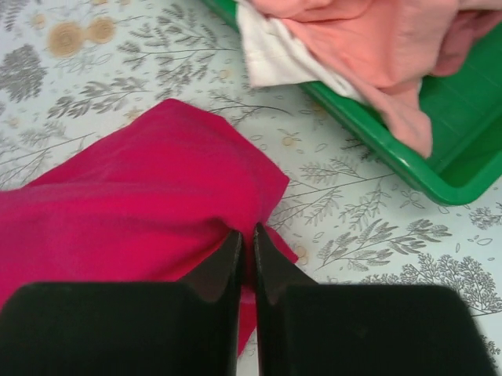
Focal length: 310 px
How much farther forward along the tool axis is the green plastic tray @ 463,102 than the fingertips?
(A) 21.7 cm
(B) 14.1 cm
B

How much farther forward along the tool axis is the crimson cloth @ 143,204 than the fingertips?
1.2 cm.

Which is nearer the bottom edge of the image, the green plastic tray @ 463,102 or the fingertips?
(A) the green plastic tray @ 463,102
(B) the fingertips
B

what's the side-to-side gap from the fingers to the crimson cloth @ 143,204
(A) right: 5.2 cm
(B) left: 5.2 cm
B

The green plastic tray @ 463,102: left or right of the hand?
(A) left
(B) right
B

